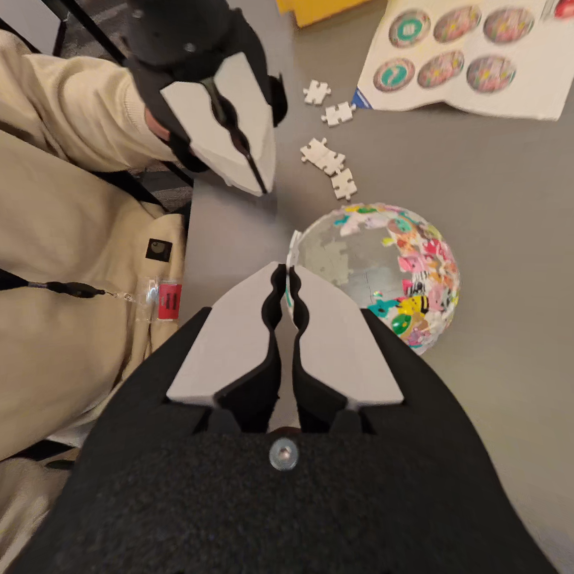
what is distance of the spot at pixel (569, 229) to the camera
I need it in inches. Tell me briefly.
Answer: The camera is separated from the spot at pixel (569, 229) by 8.5 inches.
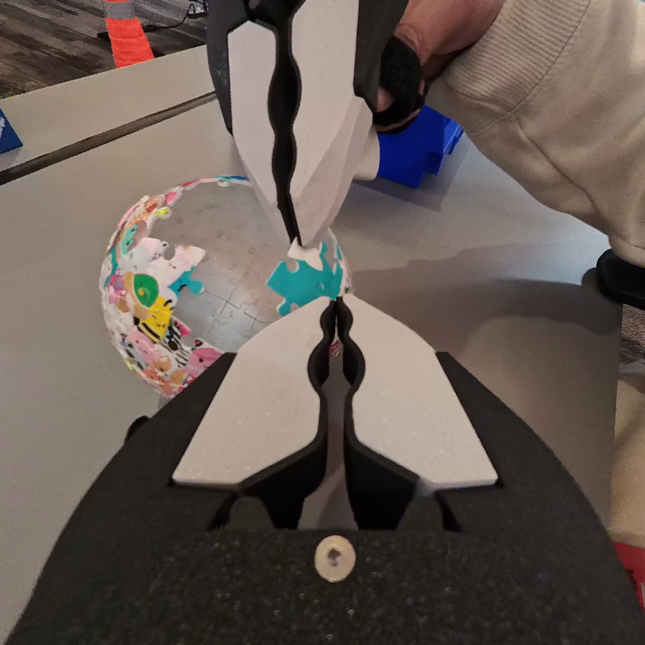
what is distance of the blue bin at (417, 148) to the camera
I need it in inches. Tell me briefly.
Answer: The camera is separated from the blue bin at (417, 148) by 14.3 inches.
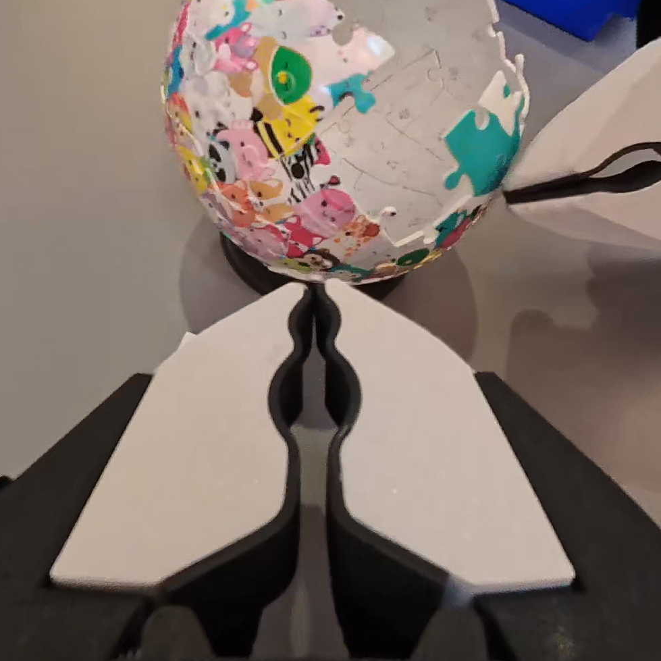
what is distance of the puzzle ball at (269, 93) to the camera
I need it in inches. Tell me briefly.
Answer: The camera is separated from the puzzle ball at (269, 93) by 5.7 inches.
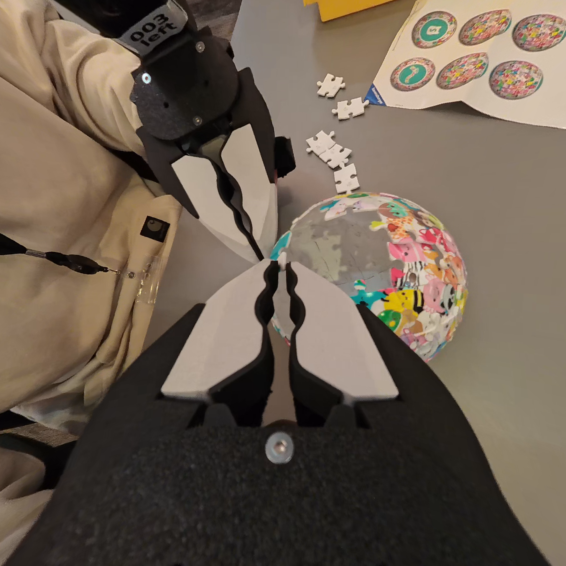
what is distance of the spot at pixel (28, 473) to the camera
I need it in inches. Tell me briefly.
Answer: The camera is separated from the spot at pixel (28, 473) by 10.3 inches.
